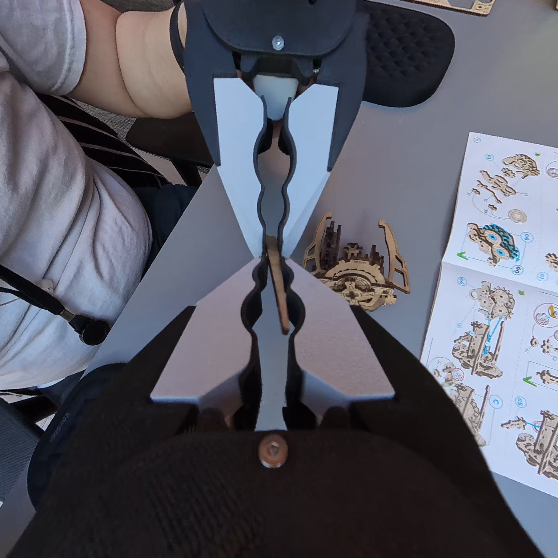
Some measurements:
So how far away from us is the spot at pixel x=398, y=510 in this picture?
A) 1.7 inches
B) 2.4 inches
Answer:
A) 1.7 inches
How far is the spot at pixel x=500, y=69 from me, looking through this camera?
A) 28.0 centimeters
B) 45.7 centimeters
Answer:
A) 28.0 centimeters
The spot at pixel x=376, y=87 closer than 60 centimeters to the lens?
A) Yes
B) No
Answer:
A) Yes
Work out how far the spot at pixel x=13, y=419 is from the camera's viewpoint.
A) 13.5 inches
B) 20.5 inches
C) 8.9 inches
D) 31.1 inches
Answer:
A) 13.5 inches
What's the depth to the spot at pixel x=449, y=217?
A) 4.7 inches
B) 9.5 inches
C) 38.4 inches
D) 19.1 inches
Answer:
B) 9.5 inches
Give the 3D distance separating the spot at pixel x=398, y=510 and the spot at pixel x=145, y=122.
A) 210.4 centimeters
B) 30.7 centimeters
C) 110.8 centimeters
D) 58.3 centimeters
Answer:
D) 58.3 centimeters
